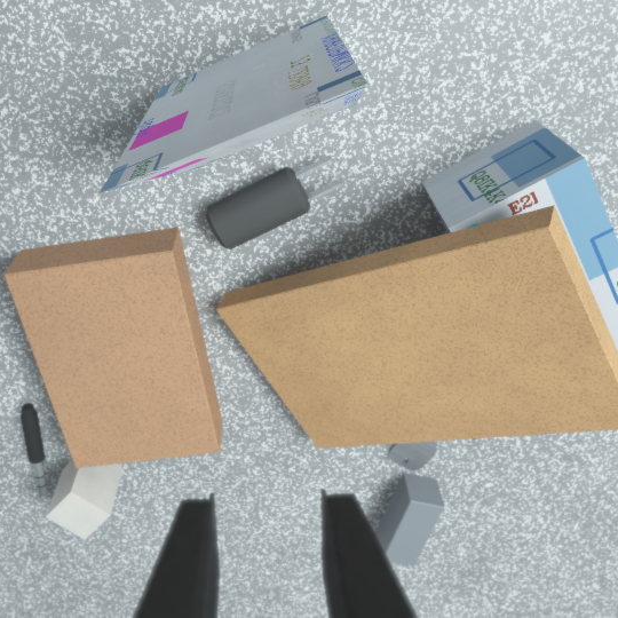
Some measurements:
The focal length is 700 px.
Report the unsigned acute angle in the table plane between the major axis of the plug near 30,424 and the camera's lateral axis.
87°

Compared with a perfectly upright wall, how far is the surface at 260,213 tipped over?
89°

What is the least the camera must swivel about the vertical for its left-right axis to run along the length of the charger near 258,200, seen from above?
26°

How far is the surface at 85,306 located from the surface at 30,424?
104mm

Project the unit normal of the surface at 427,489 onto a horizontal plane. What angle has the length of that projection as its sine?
90°

